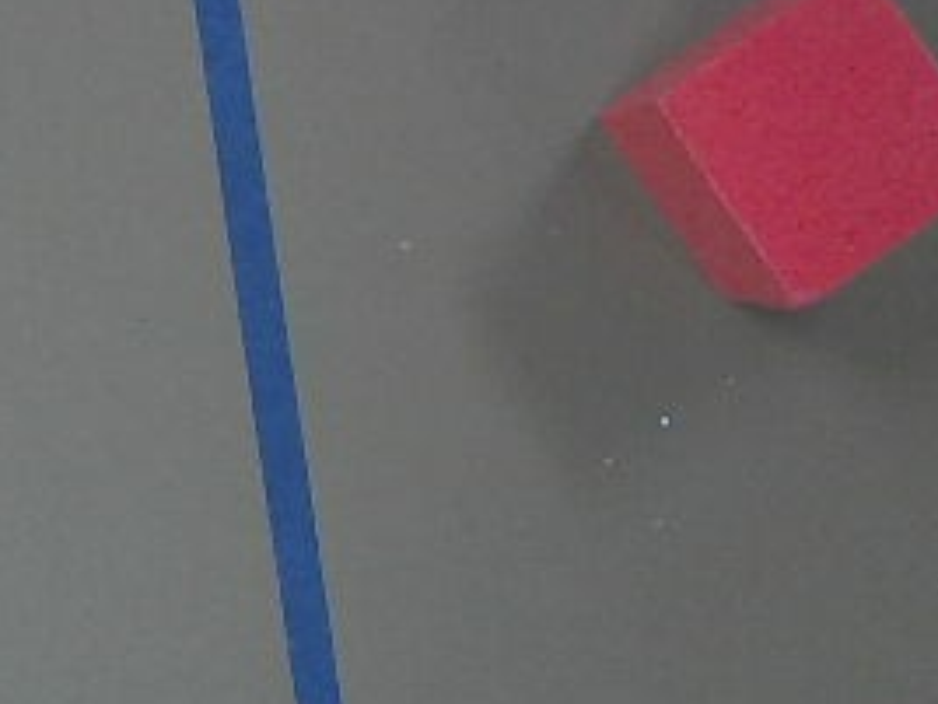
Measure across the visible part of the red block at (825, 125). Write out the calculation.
True size ≈ 6.1 cm
Opposite edges: (678, 227), (928, 55)
Apparent size = sqrt((928 - 678)^2 + (227 - 55)^2) = 303 px
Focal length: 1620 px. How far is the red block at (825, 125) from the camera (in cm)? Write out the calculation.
Distance = focal length * true size / apparent size = 1620 * 6.1 / 303 = 32.6 cm
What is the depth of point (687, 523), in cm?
35.8
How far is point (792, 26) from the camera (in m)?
0.309
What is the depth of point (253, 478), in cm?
35.7
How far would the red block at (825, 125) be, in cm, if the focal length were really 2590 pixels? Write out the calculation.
Distance = focal length * true size / apparent size = 2590 * 6.1 / 303 = 52.1 cm
